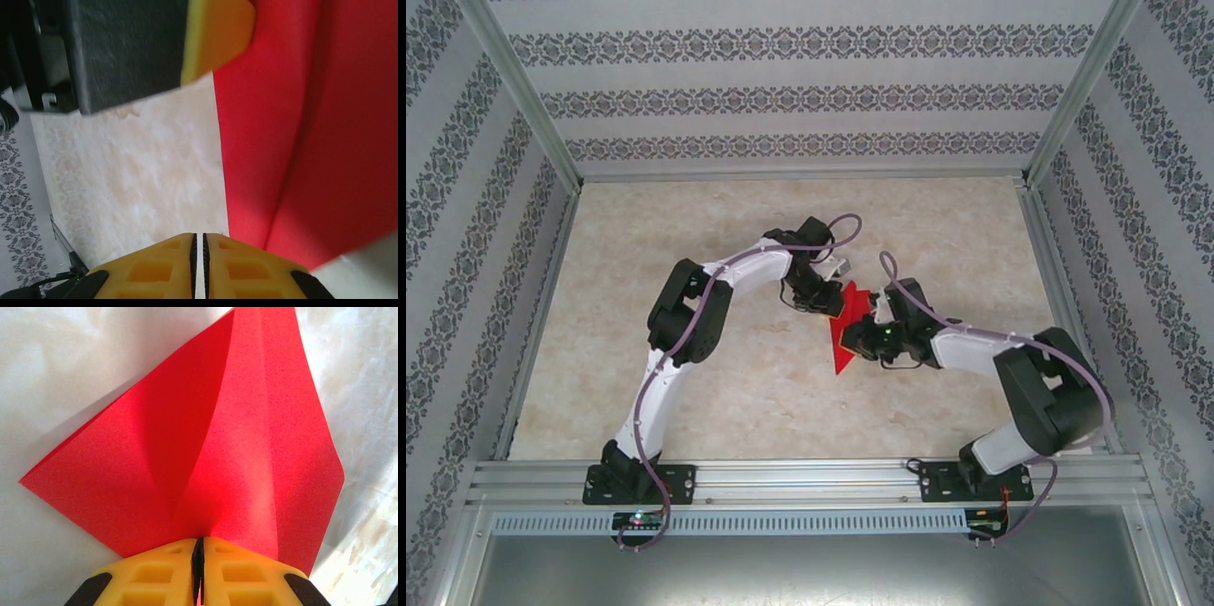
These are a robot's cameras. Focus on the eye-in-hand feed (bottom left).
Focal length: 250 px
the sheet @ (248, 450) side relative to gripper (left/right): Right
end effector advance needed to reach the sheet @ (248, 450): 13 millimeters
